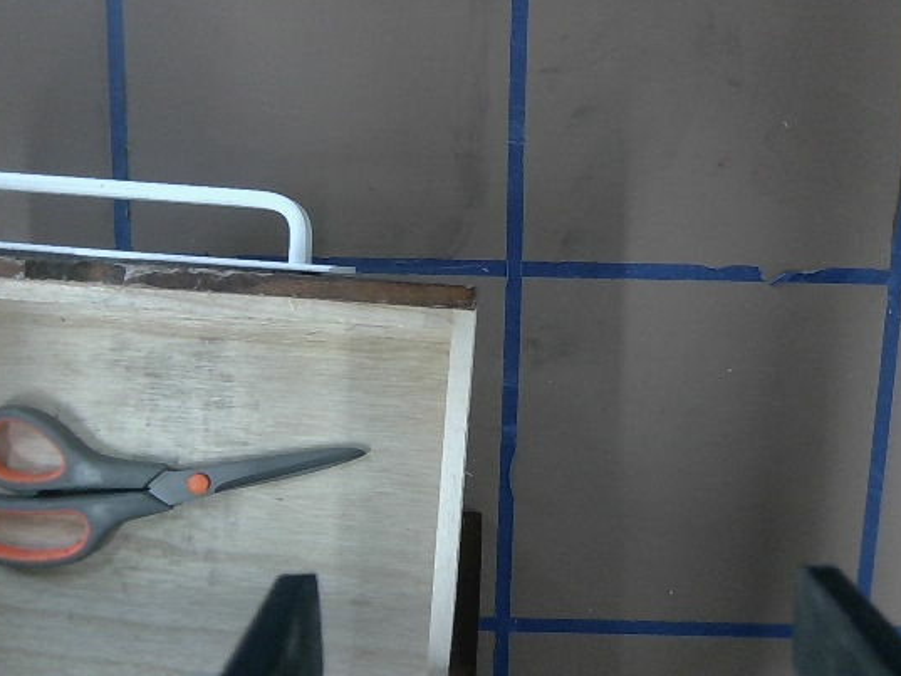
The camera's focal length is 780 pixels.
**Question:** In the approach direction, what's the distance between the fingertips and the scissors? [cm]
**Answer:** 20.4 cm or so.

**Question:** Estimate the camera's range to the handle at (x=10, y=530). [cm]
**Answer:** Roughly 36.7 cm.

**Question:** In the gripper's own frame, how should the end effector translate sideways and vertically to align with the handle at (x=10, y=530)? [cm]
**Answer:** Shift 24.2 cm left and 7.0 cm down.

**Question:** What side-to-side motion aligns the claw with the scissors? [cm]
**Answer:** For the scissors: 20.9 cm left.

